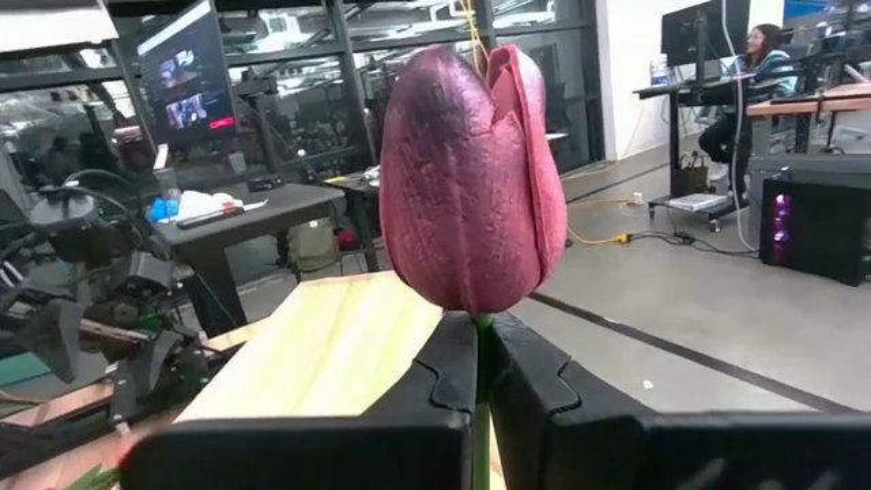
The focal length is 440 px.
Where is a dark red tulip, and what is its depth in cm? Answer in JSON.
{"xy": [472, 199], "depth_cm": 8.5}
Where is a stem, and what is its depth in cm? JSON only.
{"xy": [482, 320], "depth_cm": 9.4}
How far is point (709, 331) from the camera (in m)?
2.002
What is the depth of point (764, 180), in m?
2.418
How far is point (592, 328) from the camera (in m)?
2.206
